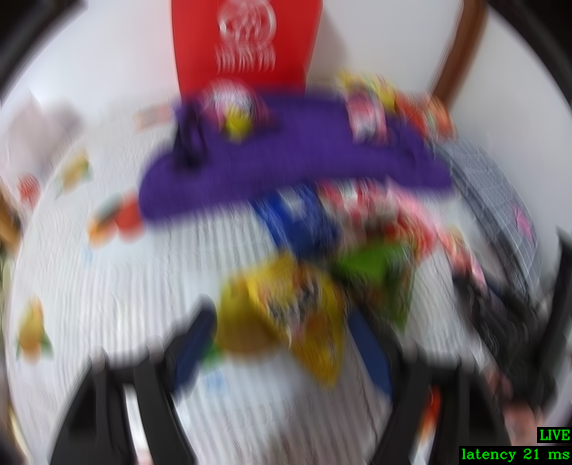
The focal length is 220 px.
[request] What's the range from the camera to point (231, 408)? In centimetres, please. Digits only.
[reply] 11
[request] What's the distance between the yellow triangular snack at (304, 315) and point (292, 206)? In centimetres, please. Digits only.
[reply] 8
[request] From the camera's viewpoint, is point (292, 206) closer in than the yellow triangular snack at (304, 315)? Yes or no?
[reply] no
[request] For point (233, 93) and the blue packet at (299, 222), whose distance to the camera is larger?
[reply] point (233, 93)
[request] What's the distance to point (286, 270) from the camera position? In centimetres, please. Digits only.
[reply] 12
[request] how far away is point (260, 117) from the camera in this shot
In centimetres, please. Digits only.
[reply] 23
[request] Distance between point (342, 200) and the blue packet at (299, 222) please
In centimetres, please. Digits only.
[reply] 6
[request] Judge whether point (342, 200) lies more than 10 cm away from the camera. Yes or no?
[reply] yes
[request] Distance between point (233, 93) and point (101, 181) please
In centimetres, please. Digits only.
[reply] 20
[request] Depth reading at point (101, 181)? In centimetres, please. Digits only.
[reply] 20
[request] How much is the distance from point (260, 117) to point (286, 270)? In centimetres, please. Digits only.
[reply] 21
